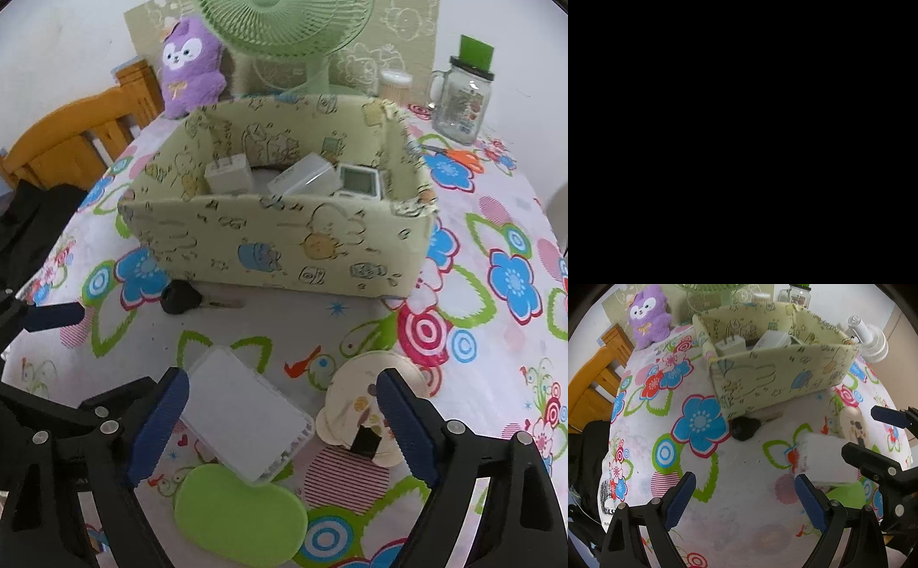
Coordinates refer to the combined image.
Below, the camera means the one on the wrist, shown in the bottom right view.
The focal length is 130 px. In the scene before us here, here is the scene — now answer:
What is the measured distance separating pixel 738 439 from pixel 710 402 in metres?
0.071

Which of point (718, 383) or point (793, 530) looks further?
point (793, 530)

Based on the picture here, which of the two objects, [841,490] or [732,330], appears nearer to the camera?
[841,490]

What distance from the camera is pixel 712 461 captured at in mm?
158

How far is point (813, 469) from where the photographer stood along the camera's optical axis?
0.122 metres

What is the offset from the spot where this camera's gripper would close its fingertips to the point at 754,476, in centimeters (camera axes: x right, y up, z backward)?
(1.3, -1.1, -2.1)

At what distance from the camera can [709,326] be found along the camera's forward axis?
6.03 inches

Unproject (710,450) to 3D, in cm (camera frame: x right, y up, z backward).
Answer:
(-4.2, -1.7, -16.2)

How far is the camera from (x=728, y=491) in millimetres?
147

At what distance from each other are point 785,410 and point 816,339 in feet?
0.485

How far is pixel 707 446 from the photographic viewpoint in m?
0.164

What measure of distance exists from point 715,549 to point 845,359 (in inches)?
11.42

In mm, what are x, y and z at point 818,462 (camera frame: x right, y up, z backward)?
(78, -28, -124)

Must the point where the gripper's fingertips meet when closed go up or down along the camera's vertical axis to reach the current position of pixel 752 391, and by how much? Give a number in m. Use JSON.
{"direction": "up", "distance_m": 0.079}

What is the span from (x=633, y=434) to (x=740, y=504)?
205mm

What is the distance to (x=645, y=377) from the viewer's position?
21.3 centimetres

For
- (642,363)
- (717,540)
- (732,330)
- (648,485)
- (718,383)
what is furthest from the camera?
(642,363)

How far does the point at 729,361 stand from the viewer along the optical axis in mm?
85

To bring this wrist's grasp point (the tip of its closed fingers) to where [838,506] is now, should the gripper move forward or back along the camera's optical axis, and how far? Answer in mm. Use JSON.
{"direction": "back", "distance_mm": 70}

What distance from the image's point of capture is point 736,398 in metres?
0.128

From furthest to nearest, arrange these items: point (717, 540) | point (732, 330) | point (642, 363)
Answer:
1. point (642, 363)
2. point (732, 330)
3. point (717, 540)

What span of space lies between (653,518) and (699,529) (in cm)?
10.6

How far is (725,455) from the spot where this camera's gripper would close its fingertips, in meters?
0.039

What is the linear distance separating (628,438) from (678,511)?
19.0 centimetres

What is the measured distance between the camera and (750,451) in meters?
0.161

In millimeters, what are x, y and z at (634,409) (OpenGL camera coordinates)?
(-207, 50, -187)

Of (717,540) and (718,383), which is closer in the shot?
(718,383)
